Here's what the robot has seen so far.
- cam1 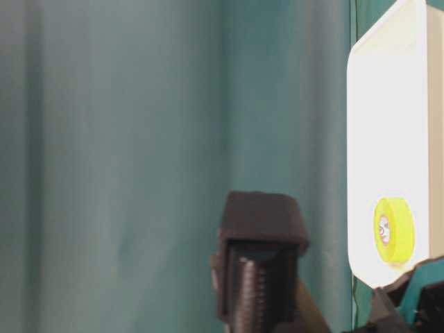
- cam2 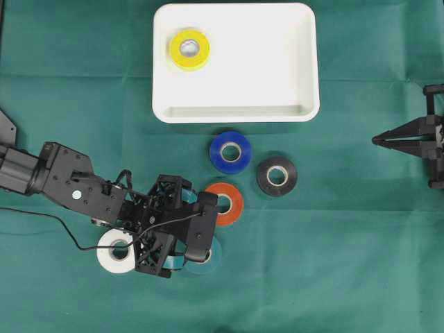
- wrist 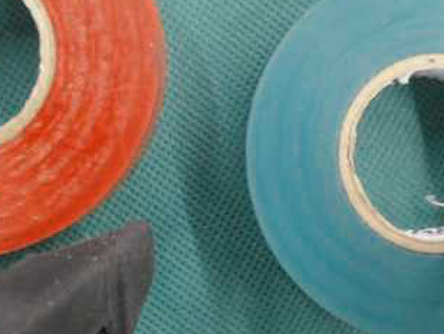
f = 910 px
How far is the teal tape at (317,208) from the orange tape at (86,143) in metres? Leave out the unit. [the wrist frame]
0.044

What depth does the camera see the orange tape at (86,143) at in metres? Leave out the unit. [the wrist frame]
0.169

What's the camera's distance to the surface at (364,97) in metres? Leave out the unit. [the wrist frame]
0.169

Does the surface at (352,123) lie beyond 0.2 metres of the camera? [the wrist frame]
no

